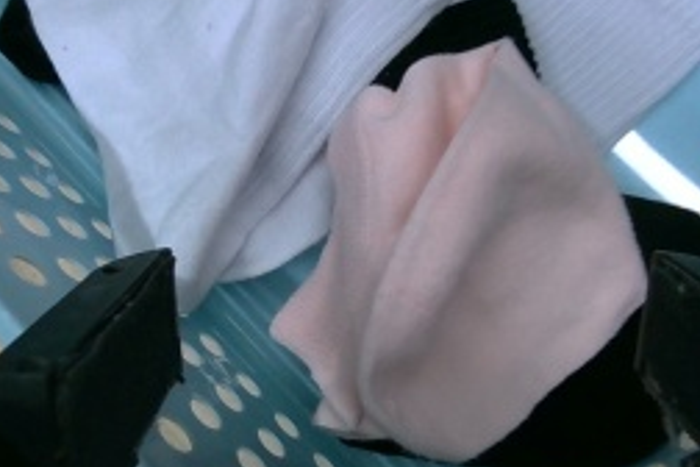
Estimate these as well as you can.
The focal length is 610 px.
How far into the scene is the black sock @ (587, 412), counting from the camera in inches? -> Looks like 6.3 in.
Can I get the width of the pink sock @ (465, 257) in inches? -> 3.4 in or so.
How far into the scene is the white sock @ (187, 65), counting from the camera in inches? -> I'd say 6.3 in.
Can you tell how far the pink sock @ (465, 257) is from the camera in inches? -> It's 4.8 in away.
